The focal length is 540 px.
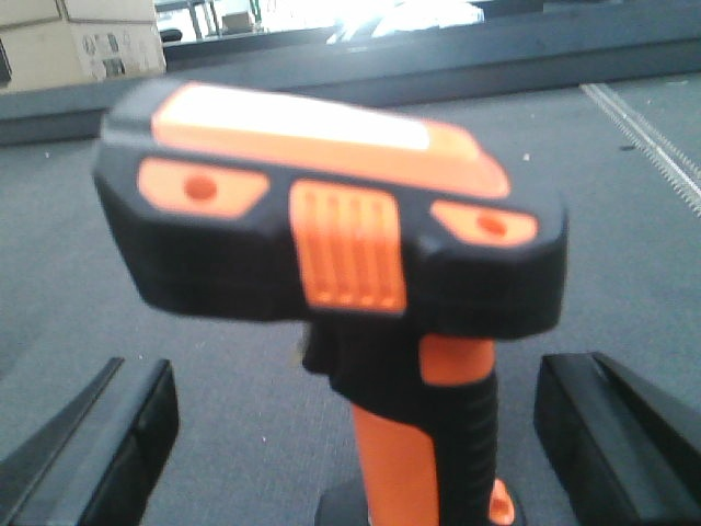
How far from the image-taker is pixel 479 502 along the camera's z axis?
0.580 feet

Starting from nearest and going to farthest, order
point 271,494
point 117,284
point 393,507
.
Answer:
point 393,507, point 271,494, point 117,284

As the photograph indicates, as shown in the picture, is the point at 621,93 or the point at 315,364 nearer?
the point at 315,364

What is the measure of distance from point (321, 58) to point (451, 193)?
65.7cm

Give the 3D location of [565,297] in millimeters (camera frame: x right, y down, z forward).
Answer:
(131, 32, 333)

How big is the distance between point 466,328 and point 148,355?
0.907 feet

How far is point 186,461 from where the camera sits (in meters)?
0.268

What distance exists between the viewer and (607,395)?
94 millimetres

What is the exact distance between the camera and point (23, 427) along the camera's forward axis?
0.307 metres

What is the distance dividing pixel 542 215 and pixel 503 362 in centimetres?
19.5

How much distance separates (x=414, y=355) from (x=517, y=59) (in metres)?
0.623

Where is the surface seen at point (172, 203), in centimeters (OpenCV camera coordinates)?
(-3.4, -0.8, 10.5)

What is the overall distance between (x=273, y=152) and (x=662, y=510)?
0.092m

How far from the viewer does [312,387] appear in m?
0.299

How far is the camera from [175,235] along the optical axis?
10.4 centimetres

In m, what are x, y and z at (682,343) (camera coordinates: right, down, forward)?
(0.173, 0.052, 0.287)

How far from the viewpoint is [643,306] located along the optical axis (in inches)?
12.45

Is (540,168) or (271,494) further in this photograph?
(540,168)

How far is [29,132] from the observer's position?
0.814m

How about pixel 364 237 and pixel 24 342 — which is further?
pixel 24 342

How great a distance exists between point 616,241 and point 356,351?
29.5cm

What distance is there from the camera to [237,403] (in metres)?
0.296

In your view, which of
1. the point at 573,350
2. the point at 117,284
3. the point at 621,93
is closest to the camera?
the point at 573,350
